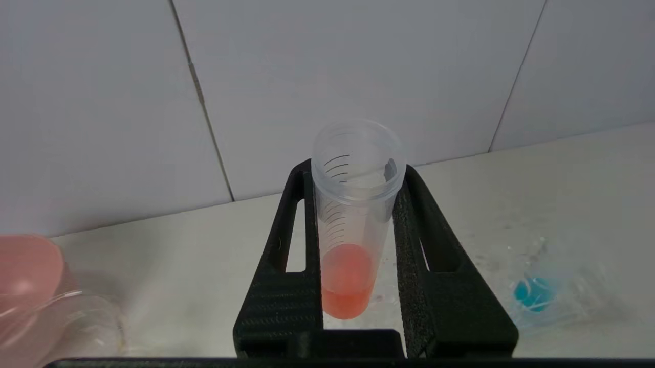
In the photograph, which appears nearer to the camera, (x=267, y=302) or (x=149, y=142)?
(x=267, y=302)

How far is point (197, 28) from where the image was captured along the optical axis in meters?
0.31

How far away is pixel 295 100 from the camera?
0.38 meters

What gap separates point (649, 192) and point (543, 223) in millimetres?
176

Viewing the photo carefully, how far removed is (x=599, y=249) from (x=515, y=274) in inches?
4.63

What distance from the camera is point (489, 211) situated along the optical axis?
0.43m

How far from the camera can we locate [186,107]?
1.170ft

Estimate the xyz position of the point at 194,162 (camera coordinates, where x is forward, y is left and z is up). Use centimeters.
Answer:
(40.5, 16.0, 2.4)

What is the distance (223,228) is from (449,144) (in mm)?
341

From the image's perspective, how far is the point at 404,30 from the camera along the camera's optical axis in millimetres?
357

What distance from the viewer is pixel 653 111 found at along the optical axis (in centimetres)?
54.7

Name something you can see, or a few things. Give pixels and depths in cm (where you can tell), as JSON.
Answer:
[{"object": "beaker", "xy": [87, 327]}, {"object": "pink bowl", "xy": [25, 266], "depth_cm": 34.5}]

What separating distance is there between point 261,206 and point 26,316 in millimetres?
271

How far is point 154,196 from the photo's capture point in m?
0.42

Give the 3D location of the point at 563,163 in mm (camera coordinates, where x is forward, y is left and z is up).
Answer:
(498, -365, 27)

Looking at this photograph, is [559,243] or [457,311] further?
[559,243]

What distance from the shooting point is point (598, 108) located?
511mm

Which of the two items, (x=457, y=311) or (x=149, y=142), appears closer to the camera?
(x=457, y=311)
